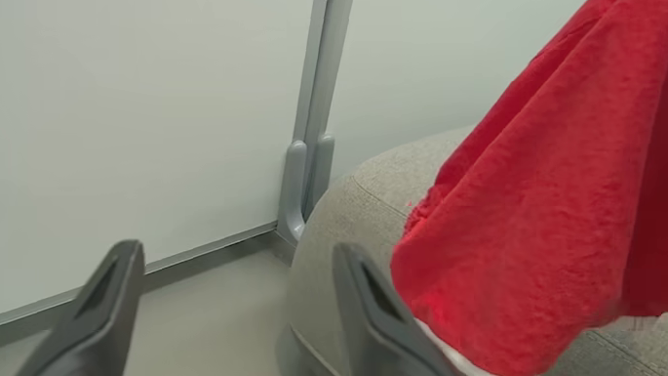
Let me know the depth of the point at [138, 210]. 25.7 in
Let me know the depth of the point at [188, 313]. 29.2 in
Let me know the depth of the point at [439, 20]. 38.3 in
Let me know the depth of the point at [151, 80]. 23.0 in
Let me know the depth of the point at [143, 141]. 24.1 in
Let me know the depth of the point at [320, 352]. 22.4 in
